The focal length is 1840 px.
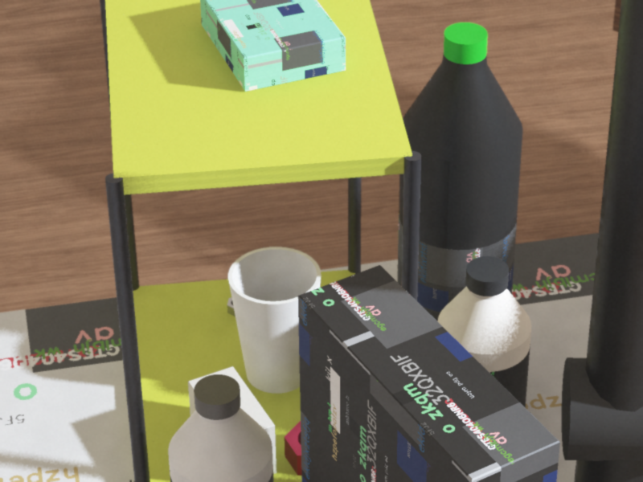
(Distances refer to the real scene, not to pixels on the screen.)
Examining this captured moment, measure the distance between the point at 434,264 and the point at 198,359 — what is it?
0.224 metres

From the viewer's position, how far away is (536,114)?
3.252 metres

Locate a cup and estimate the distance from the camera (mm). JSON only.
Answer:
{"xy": [271, 320], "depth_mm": 1372}

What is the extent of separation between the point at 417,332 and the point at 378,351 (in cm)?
2.8

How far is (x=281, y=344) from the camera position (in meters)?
1.391

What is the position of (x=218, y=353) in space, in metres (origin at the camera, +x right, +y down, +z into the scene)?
(-0.082, 0.090, 1.466)

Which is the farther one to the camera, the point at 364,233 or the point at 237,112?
the point at 364,233

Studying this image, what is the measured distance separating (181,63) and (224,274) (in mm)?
1661

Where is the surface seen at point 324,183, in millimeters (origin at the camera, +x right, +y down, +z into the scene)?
(5, -96, 3089)

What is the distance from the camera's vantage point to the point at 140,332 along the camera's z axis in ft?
4.883

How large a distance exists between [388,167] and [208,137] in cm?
11.7

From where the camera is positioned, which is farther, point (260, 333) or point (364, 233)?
point (364, 233)

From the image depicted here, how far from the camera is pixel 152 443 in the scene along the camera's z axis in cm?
138.4

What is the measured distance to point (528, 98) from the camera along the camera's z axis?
3294 millimetres

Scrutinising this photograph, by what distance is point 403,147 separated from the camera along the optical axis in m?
1.159

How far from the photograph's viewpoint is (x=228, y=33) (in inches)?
48.10

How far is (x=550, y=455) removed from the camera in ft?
3.229

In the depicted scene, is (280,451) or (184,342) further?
(184,342)
